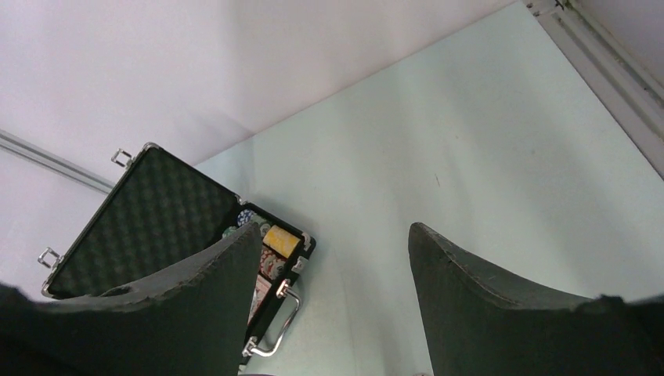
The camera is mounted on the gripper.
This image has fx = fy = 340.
Which is closer: the point at x=214, y=252, the point at x=583, y=227?
the point at x=214, y=252
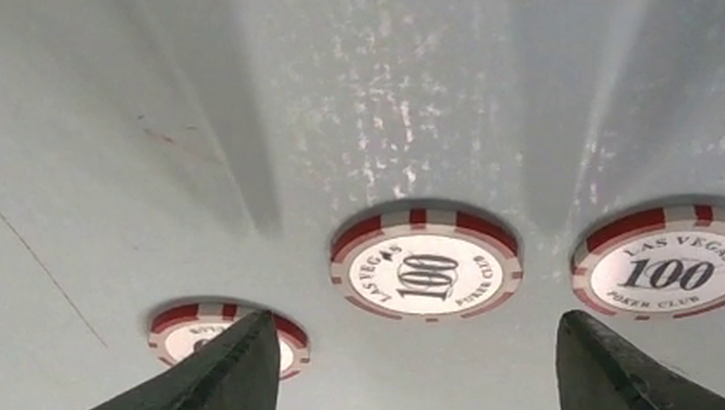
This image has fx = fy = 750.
Which is closer: the point at x=599, y=390, the point at x=211, y=308?
the point at x=599, y=390
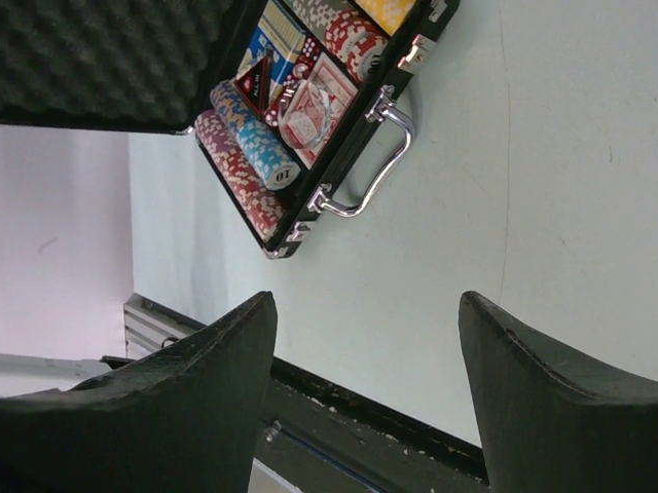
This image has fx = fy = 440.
Which is closer: the point at x=349, y=409, the point at x=444, y=457?
the point at x=444, y=457
